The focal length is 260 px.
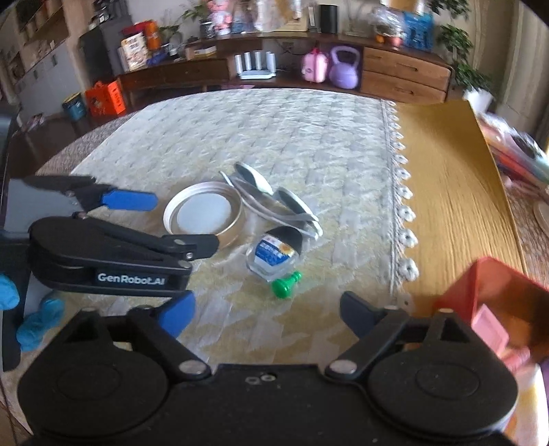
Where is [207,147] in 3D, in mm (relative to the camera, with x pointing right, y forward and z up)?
(-91, 347, 127)

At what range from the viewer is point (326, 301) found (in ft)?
0.631

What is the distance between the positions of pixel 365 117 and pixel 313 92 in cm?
14.0

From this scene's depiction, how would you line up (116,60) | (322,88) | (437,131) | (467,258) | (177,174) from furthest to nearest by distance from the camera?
(116,60) > (322,88) > (437,131) > (177,174) > (467,258)

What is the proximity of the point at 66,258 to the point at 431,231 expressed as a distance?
0.294 m

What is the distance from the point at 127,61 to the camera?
1.564 metres

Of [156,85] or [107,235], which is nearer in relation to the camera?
[107,235]

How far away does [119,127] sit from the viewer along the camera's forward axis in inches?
17.52

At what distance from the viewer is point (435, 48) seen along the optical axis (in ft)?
3.352

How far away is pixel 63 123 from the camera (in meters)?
2.051

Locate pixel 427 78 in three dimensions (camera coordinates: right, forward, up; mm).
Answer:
(865, 1007, 860)

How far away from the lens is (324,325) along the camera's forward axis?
7.09 inches

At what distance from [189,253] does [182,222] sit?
8.3 cm

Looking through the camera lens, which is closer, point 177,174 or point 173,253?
point 173,253

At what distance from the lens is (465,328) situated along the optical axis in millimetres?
67

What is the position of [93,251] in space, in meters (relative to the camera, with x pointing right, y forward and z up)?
(-0.079, 0.095, -0.008)

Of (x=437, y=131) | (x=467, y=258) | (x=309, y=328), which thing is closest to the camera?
(x=309, y=328)

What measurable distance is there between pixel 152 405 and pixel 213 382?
0.052 feet

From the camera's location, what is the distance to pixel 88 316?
7.0 centimetres

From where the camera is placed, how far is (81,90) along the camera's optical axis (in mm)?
1896

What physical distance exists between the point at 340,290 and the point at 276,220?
89mm

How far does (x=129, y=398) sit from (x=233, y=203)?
20.9 cm

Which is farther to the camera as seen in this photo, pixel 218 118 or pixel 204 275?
pixel 218 118
